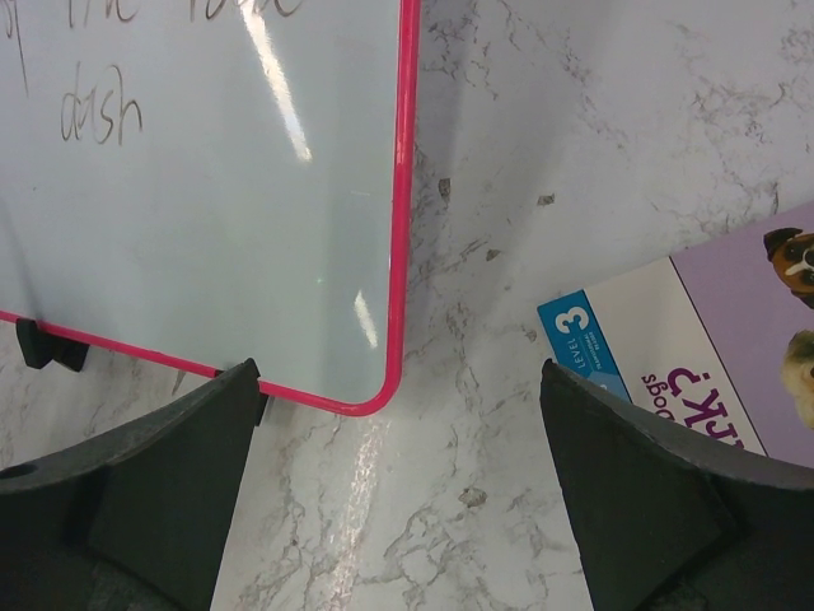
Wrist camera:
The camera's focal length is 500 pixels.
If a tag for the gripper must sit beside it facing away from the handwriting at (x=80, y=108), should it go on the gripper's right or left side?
right
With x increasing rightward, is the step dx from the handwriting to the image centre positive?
yes
